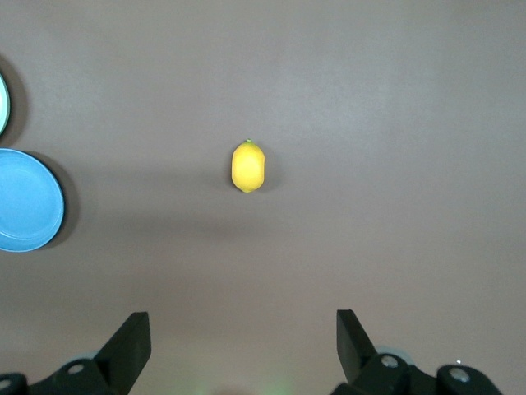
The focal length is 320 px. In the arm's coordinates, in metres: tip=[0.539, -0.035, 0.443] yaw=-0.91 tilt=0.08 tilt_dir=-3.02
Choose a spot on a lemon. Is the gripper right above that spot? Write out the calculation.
Lemon: pixel (249, 156)
Where the gripper would land: (266, 187)
Offset right in the image ~ -0.026 m
Offset up in the image ~ 0.062 m
Image right, in the arm's axes = (cos(yaw), sin(yaw)) = (cos(-0.91), sin(-0.91)) = (0.614, -0.790)
Image up, in the arm's axes = (-sin(yaw), cos(yaw)) = (0.790, 0.614)
Move = offset right * image right + offset up * image up = -0.026 * (0.614, -0.790) + 0.062 * (0.790, 0.614) = (0.033, 0.059) m
Goal = tip + move = (0.539, -0.035) + (0.033, 0.059) = (0.572, 0.024) m
Distance to move = sqrt(0.033**2 + 0.059**2) = 0.068 m
Lined up (within 0.02 m)? 0.068 >= 0.02, so no
